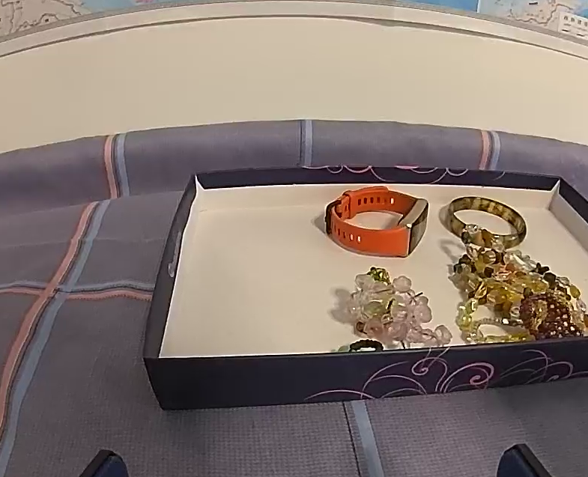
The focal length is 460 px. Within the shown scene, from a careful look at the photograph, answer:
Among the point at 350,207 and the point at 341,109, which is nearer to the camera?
the point at 350,207

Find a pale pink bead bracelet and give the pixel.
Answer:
(386, 307)

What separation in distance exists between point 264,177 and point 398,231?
109mm

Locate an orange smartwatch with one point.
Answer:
(374,219)

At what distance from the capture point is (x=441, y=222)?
32.0cm

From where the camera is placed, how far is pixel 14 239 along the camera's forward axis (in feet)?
1.013

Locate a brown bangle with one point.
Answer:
(483,211)

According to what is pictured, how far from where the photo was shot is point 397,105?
397 mm

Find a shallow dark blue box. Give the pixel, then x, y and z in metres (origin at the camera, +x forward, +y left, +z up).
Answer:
(412,374), at (0.183, -0.050, -0.056)

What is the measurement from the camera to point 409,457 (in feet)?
0.538

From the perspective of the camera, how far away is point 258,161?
38.8cm

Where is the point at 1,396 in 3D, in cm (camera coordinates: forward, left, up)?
(18.3, 14.5, -7.0)

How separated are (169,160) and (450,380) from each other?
29.3 cm

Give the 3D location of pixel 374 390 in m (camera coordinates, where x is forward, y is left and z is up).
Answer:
(0.186, -0.034, -0.064)

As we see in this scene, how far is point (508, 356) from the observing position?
0.181m

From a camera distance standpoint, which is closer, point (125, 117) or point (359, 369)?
point (359, 369)

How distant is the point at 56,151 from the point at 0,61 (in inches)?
4.41

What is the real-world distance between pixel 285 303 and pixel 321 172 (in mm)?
122

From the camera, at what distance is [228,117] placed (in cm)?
39.6

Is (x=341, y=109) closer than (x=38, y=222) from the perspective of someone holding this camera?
No

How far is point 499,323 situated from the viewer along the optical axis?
22.9 centimetres
